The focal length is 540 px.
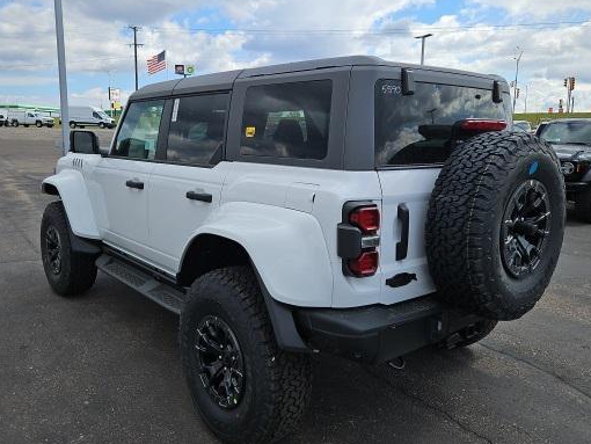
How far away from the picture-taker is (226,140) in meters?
3.12

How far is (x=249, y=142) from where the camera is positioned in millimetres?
2984

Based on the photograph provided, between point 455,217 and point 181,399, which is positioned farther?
point 181,399

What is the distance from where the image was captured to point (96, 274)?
512cm

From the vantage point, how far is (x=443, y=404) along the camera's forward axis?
10.5 ft

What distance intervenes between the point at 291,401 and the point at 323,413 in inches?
25.7

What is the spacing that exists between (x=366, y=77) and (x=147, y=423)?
7.04ft

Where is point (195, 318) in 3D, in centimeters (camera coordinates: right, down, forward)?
(-53, 51, 288)

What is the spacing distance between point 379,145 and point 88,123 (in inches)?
2243

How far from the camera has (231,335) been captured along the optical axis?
8.77 ft

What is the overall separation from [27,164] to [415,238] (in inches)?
698

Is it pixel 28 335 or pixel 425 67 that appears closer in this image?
pixel 425 67

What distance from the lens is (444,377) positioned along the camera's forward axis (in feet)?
11.5

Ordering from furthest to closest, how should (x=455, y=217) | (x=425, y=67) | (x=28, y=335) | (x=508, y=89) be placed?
(x=28, y=335) → (x=508, y=89) → (x=425, y=67) → (x=455, y=217)

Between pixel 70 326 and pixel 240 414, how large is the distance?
2.25m

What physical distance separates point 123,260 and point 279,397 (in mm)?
2261

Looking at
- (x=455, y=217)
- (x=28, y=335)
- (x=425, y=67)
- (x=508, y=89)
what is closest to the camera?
(x=455, y=217)

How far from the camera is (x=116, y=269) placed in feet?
13.7

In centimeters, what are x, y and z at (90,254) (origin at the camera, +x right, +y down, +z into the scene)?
(-175, 28, 461)

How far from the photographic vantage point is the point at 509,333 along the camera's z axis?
14.0ft

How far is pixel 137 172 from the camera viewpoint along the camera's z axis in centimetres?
383

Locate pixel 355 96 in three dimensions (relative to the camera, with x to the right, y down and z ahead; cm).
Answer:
(27, -58, 247)

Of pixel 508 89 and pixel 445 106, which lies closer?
pixel 445 106
